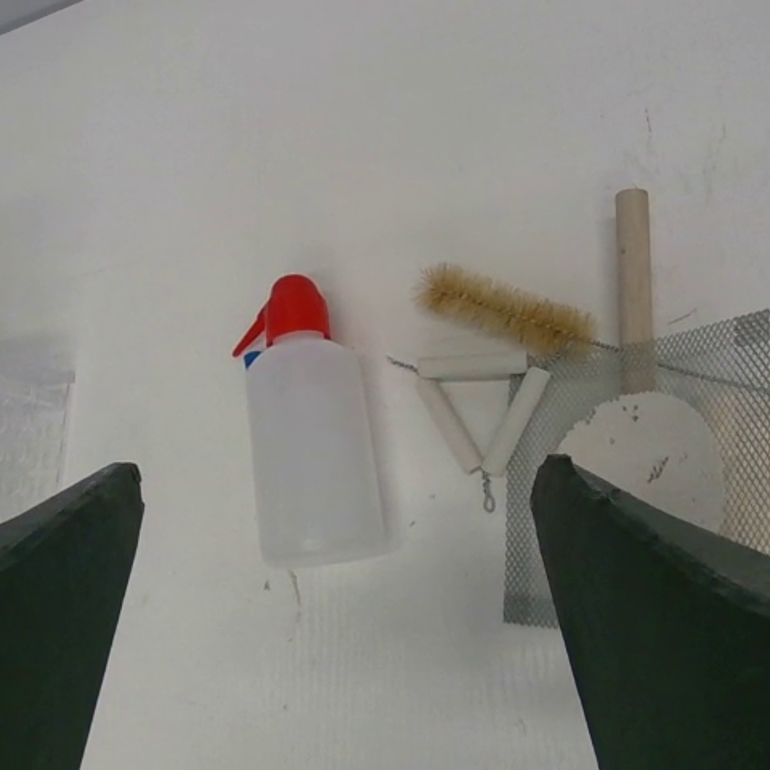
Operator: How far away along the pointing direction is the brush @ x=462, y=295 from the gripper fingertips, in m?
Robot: 0.179
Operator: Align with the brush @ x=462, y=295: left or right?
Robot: right
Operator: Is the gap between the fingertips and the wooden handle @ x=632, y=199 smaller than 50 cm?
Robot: yes
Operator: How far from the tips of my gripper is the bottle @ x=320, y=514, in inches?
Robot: 6.6
